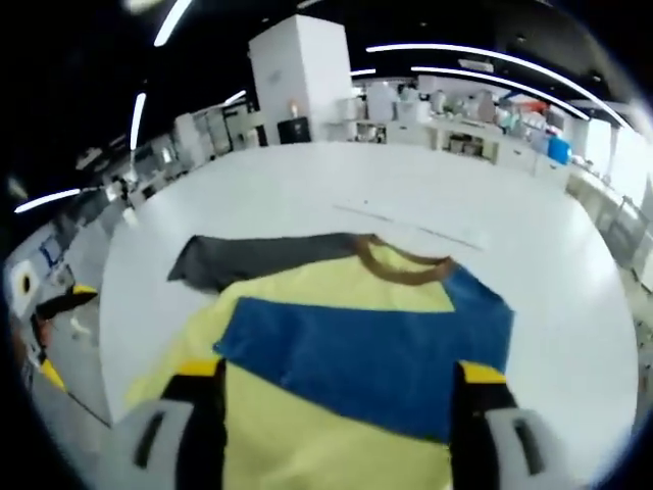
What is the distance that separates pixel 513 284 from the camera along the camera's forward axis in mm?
222

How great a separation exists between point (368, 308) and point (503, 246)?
0.854 feet

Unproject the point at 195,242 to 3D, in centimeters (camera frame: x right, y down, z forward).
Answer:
(-28.6, -4.3, 36.8)

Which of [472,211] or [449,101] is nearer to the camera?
[472,211]

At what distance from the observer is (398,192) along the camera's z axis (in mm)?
451

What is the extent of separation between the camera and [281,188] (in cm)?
55.8

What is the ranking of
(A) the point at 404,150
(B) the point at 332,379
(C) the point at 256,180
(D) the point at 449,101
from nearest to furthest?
(B) the point at 332,379 → (C) the point at 256,180 → (A) the point at 404,150 → (D) the point at 449,101

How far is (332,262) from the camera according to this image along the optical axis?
0.296m

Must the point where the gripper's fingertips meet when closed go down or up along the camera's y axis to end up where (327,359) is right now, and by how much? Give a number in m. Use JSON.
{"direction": "down", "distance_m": 0.037}

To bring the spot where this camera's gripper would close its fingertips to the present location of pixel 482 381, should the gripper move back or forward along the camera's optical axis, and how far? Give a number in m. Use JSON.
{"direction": "back", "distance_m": 0.052}

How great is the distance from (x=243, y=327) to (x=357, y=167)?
56.0 centimetres

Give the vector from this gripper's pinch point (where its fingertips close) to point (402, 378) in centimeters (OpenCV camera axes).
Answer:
(4.8, 4.7, 3.8)

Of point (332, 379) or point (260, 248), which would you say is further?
point (260, 248)

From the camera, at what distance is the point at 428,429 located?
0.125 metres

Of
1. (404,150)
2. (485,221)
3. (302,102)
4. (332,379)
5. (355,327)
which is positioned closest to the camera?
(332,379)

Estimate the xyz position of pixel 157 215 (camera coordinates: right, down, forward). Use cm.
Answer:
(-74.6, -19.9, 65.3)

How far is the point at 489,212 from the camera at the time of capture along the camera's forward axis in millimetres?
358

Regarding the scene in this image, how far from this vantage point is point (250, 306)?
0.250m

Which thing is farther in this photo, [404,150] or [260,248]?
[404,150]

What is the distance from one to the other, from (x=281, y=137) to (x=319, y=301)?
2.645 meters

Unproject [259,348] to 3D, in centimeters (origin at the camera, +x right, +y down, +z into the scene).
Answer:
(-8.1, 9.1, 20.6)

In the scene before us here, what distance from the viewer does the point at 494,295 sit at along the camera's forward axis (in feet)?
0.684

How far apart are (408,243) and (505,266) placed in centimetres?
16.0

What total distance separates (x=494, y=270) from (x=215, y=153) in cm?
603.6

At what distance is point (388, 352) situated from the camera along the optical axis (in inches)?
7.41

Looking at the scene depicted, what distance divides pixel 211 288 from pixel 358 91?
6472 mm

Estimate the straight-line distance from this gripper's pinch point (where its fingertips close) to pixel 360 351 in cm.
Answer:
7.3
